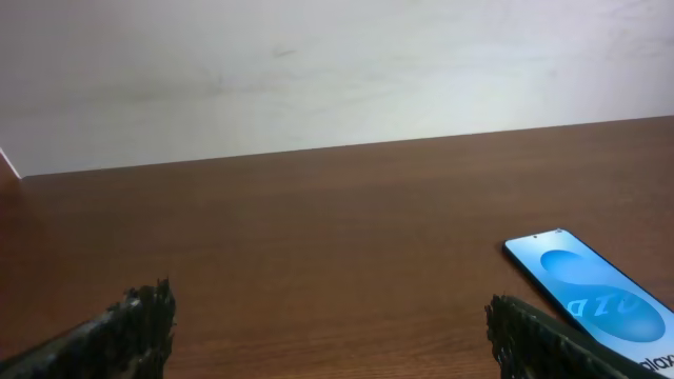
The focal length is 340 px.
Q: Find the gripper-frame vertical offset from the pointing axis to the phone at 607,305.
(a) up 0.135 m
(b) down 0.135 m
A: b
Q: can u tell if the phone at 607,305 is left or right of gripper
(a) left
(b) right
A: b
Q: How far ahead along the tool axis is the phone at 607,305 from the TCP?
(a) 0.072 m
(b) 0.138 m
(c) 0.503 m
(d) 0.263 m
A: b
